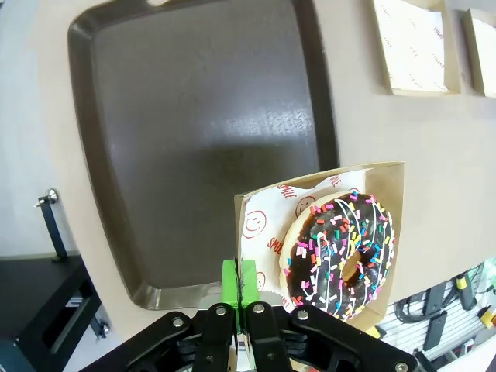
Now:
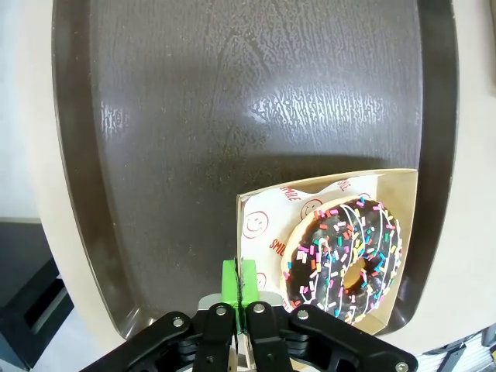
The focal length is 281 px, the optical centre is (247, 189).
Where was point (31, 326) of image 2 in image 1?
[50, 347]
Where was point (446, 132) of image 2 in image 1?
[331, 130]
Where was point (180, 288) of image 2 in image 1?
[173, 262]
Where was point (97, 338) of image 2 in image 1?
[116, 319]
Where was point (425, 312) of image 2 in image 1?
hidden
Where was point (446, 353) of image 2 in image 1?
[428, 320]
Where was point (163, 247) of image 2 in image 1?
[159, 233]
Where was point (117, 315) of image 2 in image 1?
[131, 288]
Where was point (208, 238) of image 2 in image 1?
[186, 222]
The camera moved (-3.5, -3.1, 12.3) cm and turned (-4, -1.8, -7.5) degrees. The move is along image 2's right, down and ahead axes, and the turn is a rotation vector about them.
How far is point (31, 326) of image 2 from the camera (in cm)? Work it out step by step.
Same point in image 1: (50, 347)
Lens distortion: too large to triangulate
Depth ~ 65.3 cm
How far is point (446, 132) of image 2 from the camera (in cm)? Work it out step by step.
Same point in image 1: (331, 130)
Lens distortion: too large to triangulate
Depth ~ 17.0 cm
